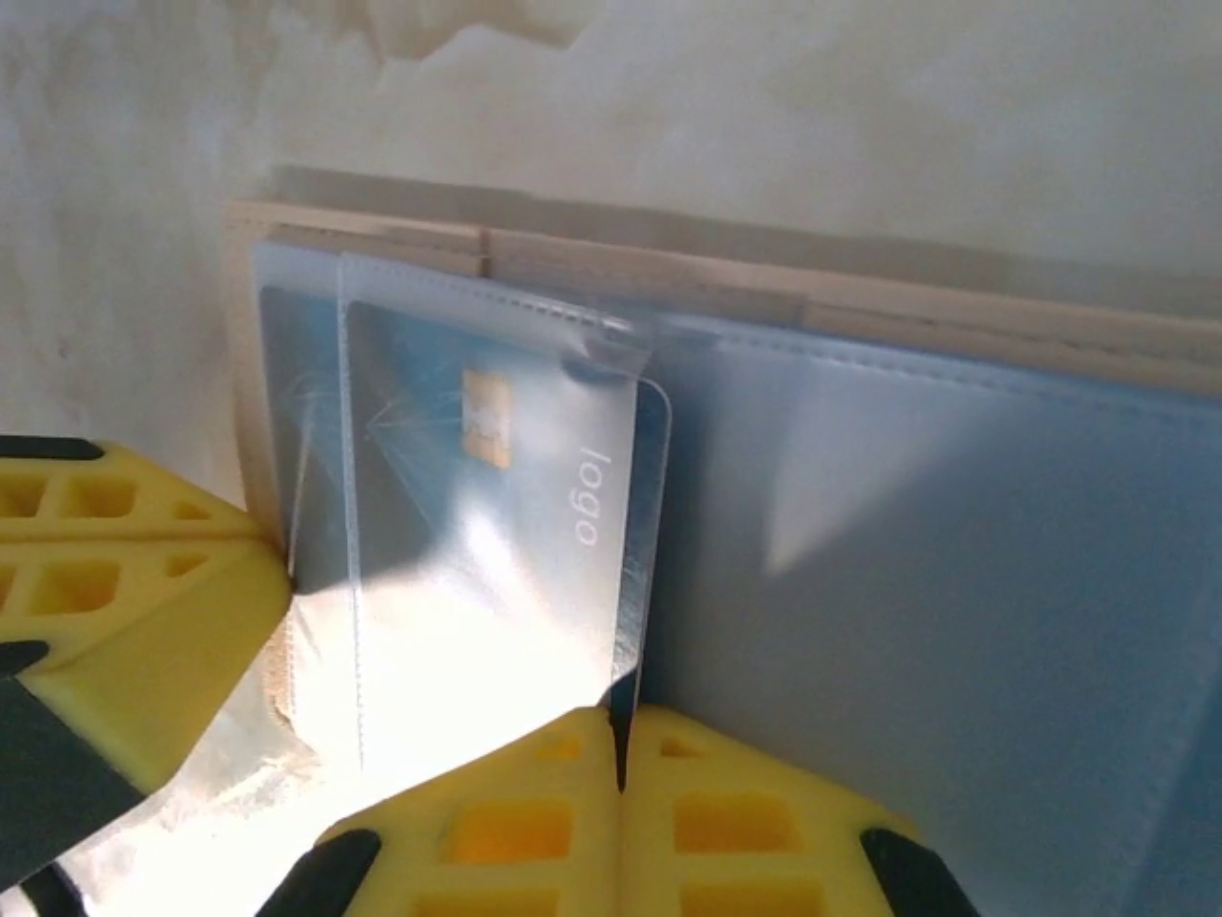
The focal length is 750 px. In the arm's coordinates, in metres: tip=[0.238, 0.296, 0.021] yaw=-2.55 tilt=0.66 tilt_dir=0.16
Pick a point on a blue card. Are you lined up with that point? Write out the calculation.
Blue card: pixel (499, 537)
Where the gripper would land if lowered straight down: (653, 720)
Offset right in the picture ~ -0.023 m
Offset up in the picture ~ 0.023 m
Picture right, in the arm's axes = (cos(yaw), sin(yaw)) = (cos(-2.55), sin(-2.55)) = (-0.830, -0.558)
Picture up, in the arm's axes = (-sin(yaw), cos(yaw)) = (0.558, -0.830)
Move = offset right * picture right + offset up * picture up = -0.023 * (-0.830, -0.558) + 0.023 * (0.558, -0.830) = (0.032, -0.006) m
Goal = tip + move = (0.238, 0.296) + (0.032, -0.006) = (0.270, 0.290) m
Distance to move = sqrt(0.032**2 + (-0.006)**2) = 0.033 m
Lined up (within 0.02 m)? 0.033 >= 0.02, so no
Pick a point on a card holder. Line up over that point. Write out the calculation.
Card holder: pixel (955, 316)
Where the gripper would land if lowered straight down: (653, 720)
Offset right in the picture ~ 0.033 m
Offset up in the picture ~ 0.053 m
Picture right, in the arm's axes = (cos(yaw), sin(yaw)) = (cos(-2.55), sin(-2.55)) = (-0.830, -0.558)
Picture up, in the arm's axes = (-sin(yaw), cos(yaw)) = (0.558, -0.830)
Move = offset right * picture right + offset up * picture up = 0.033 * (-0.830, -0.558) + 0.053 * (0.558, -0.830) = (0.002, -0.062) m
Goal = tip + move = (0.238, 0.296) + (0.002, -0.062) = (0.240, 0.234) m
Distance to move = sqrt(0.002**2 + (-0.062)**2) = 0.062 m
Already lined up (within 0.02 m)? 0.062 >= 0.02, so no
